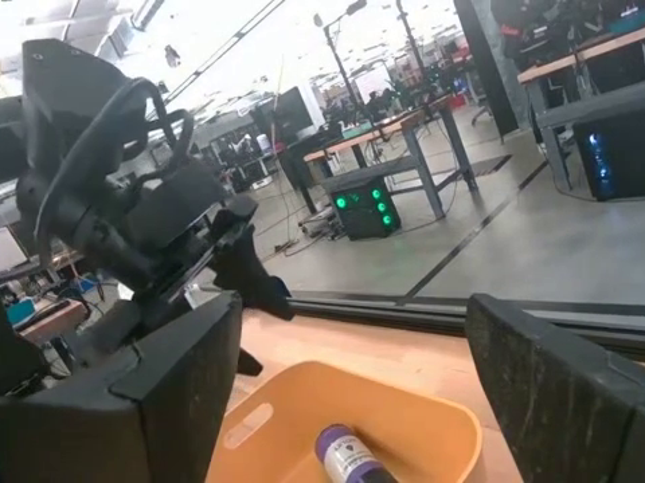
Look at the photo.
Query: Could you work out the distance between point <573, 138> and point <293, 103> (feet)? Just the number.
Result: 8.4
Query: Estimate the true distance between point <121, 48> and point <444, 254>. Use feet. Just the number.
Result: 14.3
Query: How far into the scene is point <437, 141>, counting from the camera (feet)? Just the number.
Result: 15.2
Query: I want to know how far point <444, 254> is from the camera. Use feet. Just the number.
Result: 9.4
Query: depth check: point <573, 138> vs point <293, 103>, which is farther
Result: point <293, 103>
